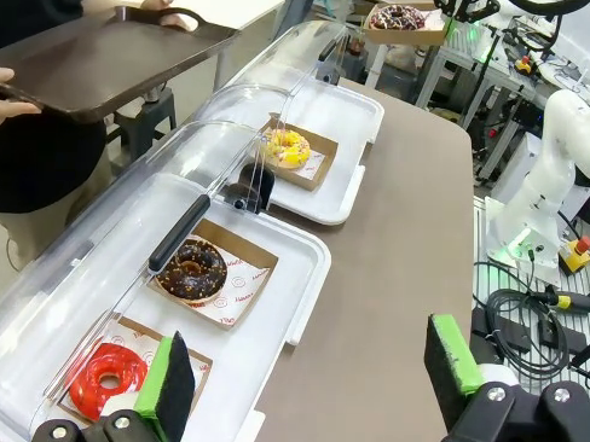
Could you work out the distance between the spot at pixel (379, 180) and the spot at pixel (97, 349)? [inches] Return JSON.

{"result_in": 22.8}

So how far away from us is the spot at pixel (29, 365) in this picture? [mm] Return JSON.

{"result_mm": 289}

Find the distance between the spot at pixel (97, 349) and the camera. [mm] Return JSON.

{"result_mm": 439}

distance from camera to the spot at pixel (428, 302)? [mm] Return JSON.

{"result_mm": 645}

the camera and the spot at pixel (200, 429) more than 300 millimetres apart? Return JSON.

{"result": true}

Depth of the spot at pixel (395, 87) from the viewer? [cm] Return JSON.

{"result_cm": 283.9}

